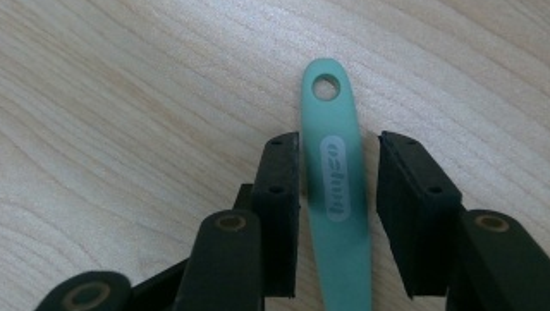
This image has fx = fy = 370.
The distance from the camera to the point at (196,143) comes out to 11.6 cm.
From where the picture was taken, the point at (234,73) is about 11.3 cm away.
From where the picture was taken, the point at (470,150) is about 10.9 cm away.
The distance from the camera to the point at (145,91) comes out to 11.6 cm.
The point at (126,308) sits 5.8 cm from the camera.
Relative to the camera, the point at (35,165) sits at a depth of 12.1 cm.
